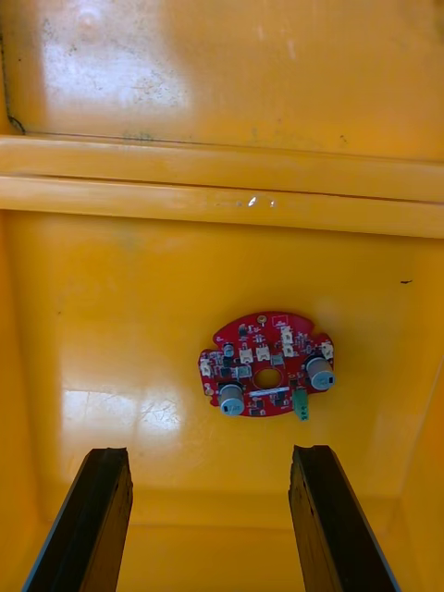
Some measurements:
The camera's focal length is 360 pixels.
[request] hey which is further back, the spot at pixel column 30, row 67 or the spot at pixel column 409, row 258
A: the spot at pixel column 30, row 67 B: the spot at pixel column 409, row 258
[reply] B
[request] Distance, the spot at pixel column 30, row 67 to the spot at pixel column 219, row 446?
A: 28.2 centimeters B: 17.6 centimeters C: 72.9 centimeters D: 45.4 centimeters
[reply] A
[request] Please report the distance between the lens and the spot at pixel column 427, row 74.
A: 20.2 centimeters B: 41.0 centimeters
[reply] A
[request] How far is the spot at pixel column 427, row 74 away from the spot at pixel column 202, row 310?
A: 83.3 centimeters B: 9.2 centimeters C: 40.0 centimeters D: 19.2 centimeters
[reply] D
